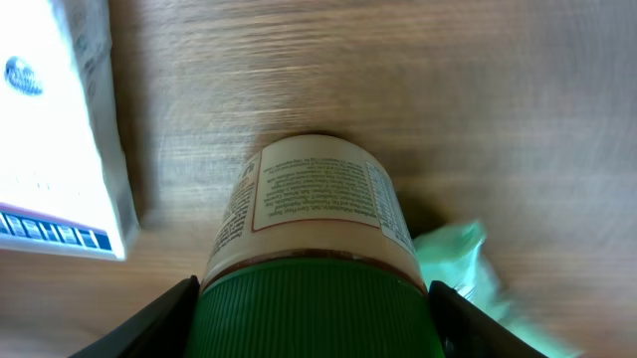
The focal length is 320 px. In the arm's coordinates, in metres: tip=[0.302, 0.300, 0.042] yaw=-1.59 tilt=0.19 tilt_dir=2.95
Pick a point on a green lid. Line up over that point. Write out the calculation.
Green lid: pixel (293, 307)
Spot straight below the gripper: (320, 190)
Error right in the picture: about -0.004 m
Error up in the picture: about 0.029 m, after correcting for the viewing angle (in raw pixels, the point is below the landing spot)
Picture right, in the arm's axes = (cos(yaw), sin(yaw)) = (cos(-1.59), sin(-1.59)) = (-0.019, -1.000)
Picture up, in the arm's axes = (-sin(yaw), cos(yaw)) = (1.000, -0.019)
Move = error right * picture right + error up * picture up = -0.004 * (-0.019, -1.000) + 0.029 * (1.000, -0.019) = (0.029, 0.003) m
New position = tip + move = (0.302, 0.300) + (0.029, 0.003) = (0.331, 0.303) m
Distance to move = sqrt(0.029^2 + 0.003^2) = 0.029 m
Lined up before moving (within 0.02 m)? 0.029 >= 0.02, so no
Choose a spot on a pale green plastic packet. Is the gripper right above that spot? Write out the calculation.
Pale green plastic packet: pixel (452, 262)
Spot straight below the gripper: (320, 190)
Error right in the picture: about 0.051 m
Error up in the picture: about -0.013 m
Picture right, in the arm's axes = (cos(yaw), sin(yaw)) = (cos(-1.59), sin(-1.59)) = (-0.019, -1.000)
Picture up, in the arm's axes = (-sin(yaw), cos(yaw)) = (1.000, -0.019)
Move = error right * picture right + error up * picture up = 0.051 * (-0.019, -1.000) + (-0.013) * (1.000, -0.019) = (-0.014, -0.051) m
New position = tip + move = (0.302, 0.300) + (-0.014, -0.051) = (0.288, 0.249) m
Distance to move = sqrt((-0.014)^2 + (-0.051)^2) = 0.053 m
Lined up (within 0.02 m)? 0.053 >= 0.02, so no
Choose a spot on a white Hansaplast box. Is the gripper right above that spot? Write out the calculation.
White Hansaplast box: pixel (67, 213)
Spot straight below the gripper: (320, 190)
Error right in the picture: about -0.096 m
Error up in the picture: about 0.002 m
Picture right, in the arm's axes = (cos(yaw), sin(yaw)) = (cos(-1.59), sin(-1.59)) = (-0.019, -1.000)
Picture up, in the arm's axes = (-sin(yaw), cos(yaw)) = (1.000, -0.019)
Move = error right * picture right + error up * picture up = -0.096 * (-0.019, -1.000) + 0.002 * (1.000, -0.019) = (0.004, 0.096) m
New position = tip + move = (0.302, 0.300) + (0.004, 0.096) = (0.306, 0.396) m
Distance to move = sqrt(0.004^2 + 0.096^2) = 0.096 m
Lined up (within 0.02 m)? 0.096 >= 0.02, so no
